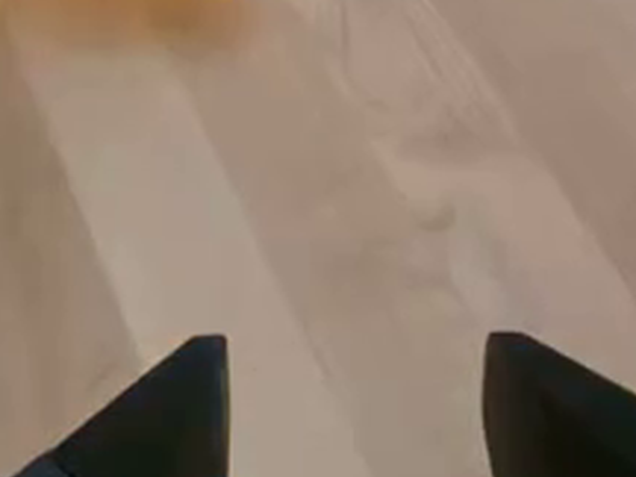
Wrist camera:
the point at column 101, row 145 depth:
30.3 centimeters.
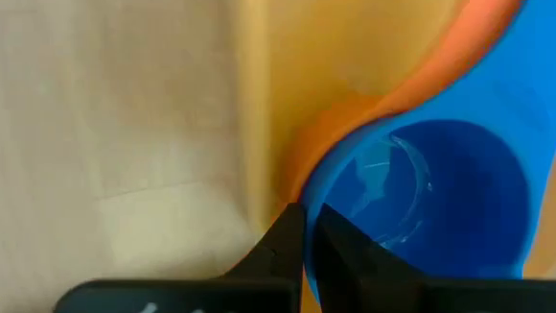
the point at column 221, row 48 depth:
12.7 centimeters.
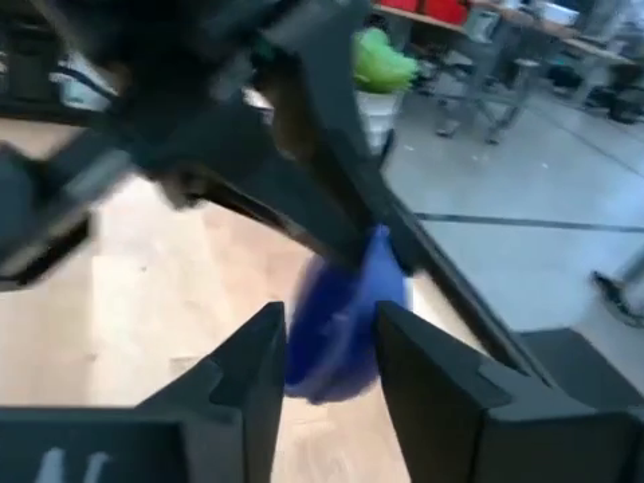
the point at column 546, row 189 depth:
322.5 centimeters.
